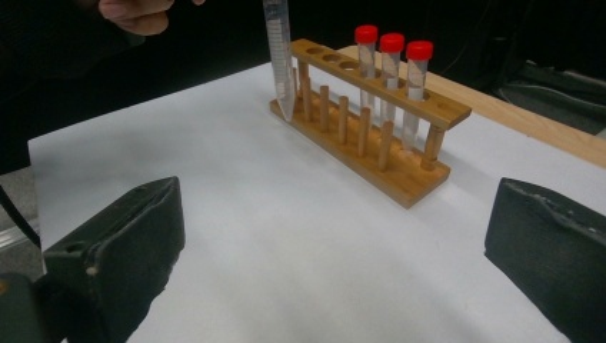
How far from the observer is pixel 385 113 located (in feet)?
1.061

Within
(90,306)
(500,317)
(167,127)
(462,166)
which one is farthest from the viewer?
(167,127)

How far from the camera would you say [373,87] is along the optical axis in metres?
0.308

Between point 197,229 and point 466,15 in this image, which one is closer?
point 197,229

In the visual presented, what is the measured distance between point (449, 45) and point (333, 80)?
3.793 feet

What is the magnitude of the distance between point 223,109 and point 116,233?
411 millimetres

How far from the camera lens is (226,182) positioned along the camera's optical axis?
1.109ft

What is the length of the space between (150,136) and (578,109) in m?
1.910

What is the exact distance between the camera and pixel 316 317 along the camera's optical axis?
0.226m

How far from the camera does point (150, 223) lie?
73mm

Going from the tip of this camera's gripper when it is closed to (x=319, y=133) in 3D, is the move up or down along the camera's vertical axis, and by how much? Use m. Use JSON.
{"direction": "up", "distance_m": 0.051}

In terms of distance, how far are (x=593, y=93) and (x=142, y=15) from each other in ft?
7.015

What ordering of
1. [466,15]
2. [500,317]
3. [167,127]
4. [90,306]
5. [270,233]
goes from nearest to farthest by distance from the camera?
1. [90,306]
2. [500,317]
3. [270,233]
4. [167,127]
5. [466,15]

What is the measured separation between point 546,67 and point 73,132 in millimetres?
2303

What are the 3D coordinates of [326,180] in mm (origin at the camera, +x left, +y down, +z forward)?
(-26, 10, 334)

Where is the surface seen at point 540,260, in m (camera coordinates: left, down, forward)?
(-0.054, 0.020, 0.070)

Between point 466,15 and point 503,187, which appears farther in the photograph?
point 466,15

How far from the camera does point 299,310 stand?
0.231 m

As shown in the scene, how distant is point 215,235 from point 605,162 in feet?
1.478

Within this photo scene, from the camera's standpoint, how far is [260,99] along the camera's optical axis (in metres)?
0.469

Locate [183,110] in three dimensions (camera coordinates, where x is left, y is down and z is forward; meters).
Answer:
(0.174, -0.088, 0.454)

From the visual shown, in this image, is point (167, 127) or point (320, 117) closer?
point (320, 117)

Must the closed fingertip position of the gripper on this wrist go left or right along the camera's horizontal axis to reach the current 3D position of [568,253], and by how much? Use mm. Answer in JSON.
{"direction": "right", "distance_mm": 46}

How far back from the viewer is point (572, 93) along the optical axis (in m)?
1.603

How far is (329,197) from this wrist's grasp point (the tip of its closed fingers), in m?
0.205

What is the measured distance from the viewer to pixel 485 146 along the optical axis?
1.196ft

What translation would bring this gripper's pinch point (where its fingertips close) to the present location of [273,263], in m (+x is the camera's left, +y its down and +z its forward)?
(0.033, 0.071, 0.149)
